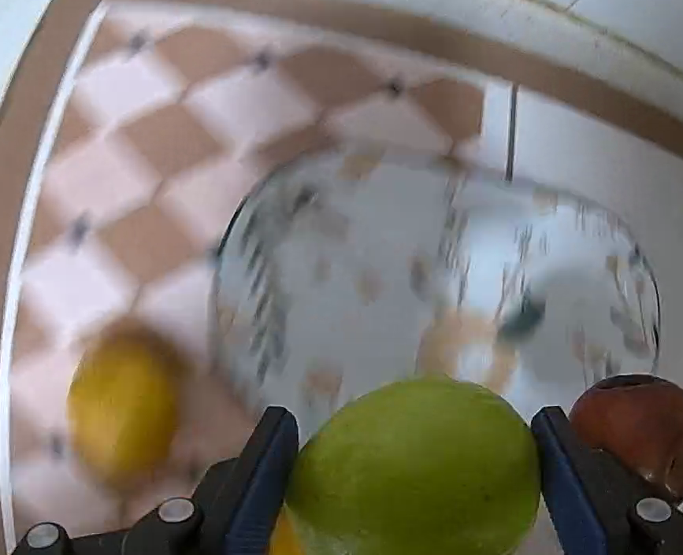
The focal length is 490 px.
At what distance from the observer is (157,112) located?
0.259 meters

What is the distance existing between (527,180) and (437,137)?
0.219ft

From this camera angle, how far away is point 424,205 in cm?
27.0

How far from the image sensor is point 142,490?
0.234 m

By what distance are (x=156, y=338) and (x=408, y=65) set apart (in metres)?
0.225

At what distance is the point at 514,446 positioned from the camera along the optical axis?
9.8 cm

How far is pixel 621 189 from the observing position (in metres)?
0.310

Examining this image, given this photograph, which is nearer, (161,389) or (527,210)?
(161,389)

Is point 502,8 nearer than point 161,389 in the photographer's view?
No

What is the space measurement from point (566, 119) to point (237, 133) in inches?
8.95

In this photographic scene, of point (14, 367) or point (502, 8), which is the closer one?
point (14, 367)

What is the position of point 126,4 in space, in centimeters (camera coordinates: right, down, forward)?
(-14.9, -17.9, 26.1)

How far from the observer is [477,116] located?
0.965 feet

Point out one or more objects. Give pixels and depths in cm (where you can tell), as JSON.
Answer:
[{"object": "green round fruit", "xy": [414, 493], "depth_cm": 9.3}, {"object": "apple", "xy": [643, 428], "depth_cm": 14.2}, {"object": "yellow fruit", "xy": [122, 405], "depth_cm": 19.4}, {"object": "clear glass bowl", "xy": [248, 288]}, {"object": "brown-and-white checkered cloth", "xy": [131, 130], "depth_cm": 25.5}]

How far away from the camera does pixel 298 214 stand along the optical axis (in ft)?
0.834

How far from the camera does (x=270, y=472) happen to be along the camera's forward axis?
0.319ft

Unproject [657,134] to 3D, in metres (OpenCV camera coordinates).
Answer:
(0.258, -0.123, 0.325)
